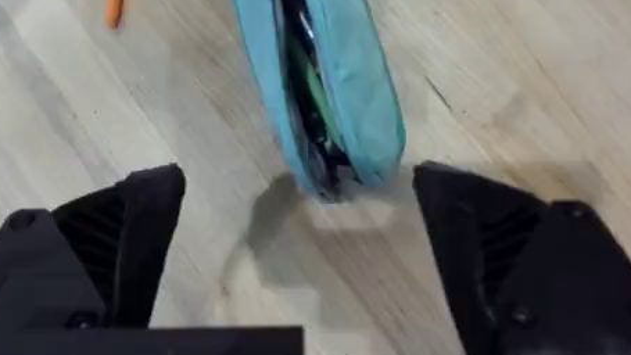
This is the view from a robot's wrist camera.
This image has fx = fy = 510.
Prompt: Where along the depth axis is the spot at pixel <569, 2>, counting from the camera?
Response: About 34.7 centimeters.

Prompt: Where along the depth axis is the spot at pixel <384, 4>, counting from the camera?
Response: About 36.0 centimeters.

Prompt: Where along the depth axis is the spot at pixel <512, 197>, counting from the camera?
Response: About 15.2 centimeters.

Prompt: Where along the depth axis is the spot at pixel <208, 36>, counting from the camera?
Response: About 37.6 centimeters.

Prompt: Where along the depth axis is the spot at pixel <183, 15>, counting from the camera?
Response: About 37.7 centimeters.

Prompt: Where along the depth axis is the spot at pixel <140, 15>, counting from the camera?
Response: About 38.1 centimeters.

